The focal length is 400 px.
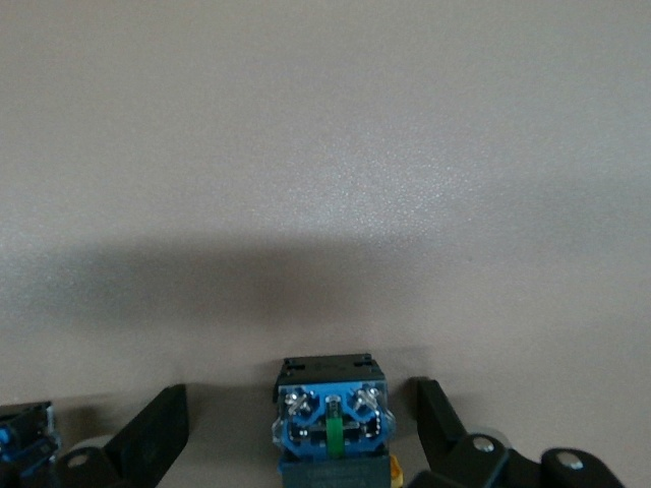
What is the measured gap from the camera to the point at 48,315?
0.448 ft

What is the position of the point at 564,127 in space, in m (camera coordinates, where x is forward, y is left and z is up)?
(0.145, -0.087, 0.044)

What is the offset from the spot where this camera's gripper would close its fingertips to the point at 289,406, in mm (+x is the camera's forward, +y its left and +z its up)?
(-43, 1, 10)

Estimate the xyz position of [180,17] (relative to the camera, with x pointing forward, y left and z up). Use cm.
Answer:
(13.6, 5.1, 8.0)

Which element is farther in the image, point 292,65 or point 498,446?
point 292,65

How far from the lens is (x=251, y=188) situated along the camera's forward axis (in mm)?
139

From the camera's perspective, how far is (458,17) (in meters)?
0.141

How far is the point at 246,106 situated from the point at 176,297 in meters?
0.072

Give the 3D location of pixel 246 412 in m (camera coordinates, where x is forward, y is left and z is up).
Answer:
(0.142, 0.029, -0.060)

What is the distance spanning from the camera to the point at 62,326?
0.449ft

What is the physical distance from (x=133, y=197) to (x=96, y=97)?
0.037m

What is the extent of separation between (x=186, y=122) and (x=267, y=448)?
12.1cm

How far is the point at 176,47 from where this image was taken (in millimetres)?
136

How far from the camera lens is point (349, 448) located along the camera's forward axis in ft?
0.390

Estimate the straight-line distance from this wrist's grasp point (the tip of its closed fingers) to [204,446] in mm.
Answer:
43

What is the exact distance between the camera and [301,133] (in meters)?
0.139

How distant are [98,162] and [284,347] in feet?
0.302

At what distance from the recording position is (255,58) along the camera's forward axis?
0.138 metres

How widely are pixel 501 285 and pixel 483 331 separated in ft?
0.061

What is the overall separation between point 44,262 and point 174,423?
7.2 cm

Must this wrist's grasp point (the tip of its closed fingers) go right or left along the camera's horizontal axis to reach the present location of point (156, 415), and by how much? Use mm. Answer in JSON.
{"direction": "left", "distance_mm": 44}

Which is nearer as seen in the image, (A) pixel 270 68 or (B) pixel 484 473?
(B) pixel 484 473

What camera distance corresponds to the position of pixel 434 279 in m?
0.144
